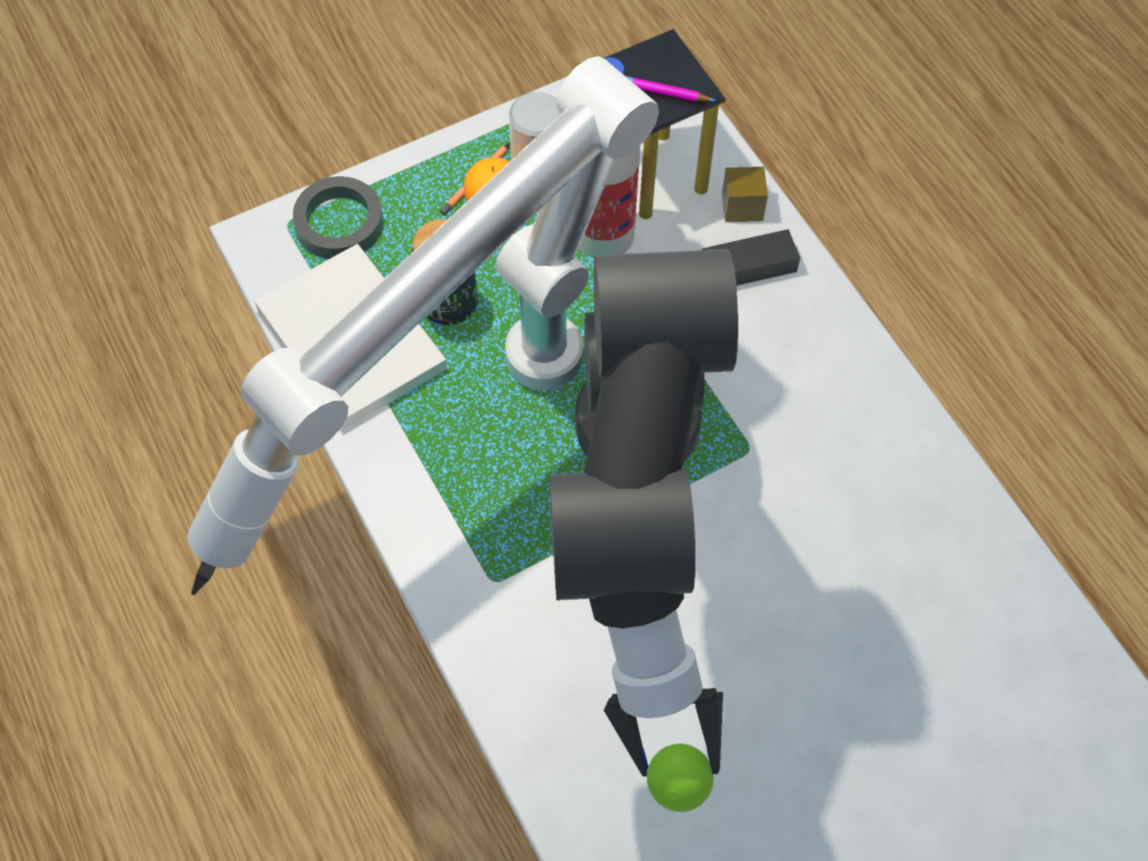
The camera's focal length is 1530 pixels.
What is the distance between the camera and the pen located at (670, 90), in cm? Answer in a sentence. Looking through the camera, the pen located at (670, 90) is about 174 cm away.
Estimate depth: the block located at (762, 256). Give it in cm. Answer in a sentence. From where the picture was taken, the block located at (762, 256) is about 183 cm away.
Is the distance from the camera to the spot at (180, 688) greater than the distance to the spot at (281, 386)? Yes.
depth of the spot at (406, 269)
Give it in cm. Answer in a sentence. Looking through the camera, the spot at (406, 269) is about 142 cm away.
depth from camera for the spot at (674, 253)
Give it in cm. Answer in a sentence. The spot at (674, 253) sits 134 cm from the camera.
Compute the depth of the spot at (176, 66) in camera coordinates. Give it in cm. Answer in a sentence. The spot at (176, 66) has a depth from the camera of 305 cm.
